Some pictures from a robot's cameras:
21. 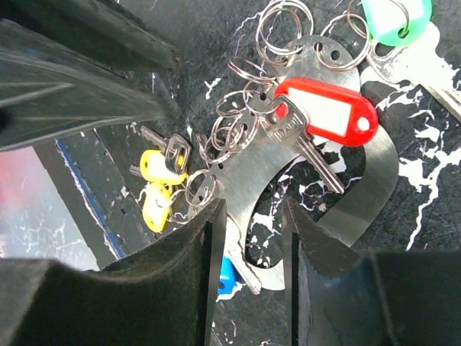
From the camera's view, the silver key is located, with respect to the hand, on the right.
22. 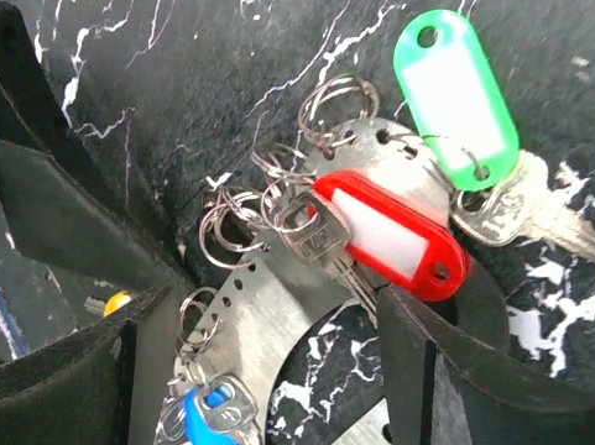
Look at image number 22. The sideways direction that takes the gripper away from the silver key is left.
